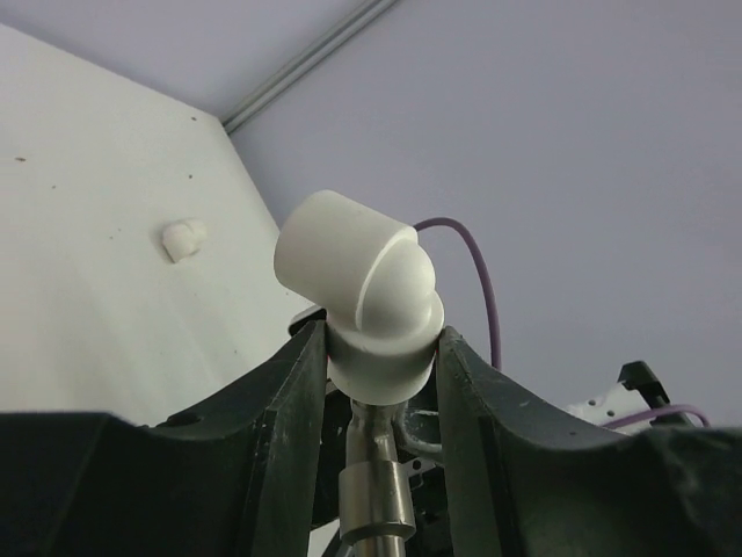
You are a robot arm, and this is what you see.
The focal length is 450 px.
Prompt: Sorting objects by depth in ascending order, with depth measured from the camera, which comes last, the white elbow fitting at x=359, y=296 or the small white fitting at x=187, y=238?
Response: The small white fitting.

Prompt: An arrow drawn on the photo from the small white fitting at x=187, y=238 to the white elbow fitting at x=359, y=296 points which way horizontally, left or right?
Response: Right.

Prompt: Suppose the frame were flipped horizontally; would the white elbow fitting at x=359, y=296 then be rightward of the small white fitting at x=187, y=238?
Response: No.

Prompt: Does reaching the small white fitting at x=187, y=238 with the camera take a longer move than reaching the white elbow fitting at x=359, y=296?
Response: Yes.

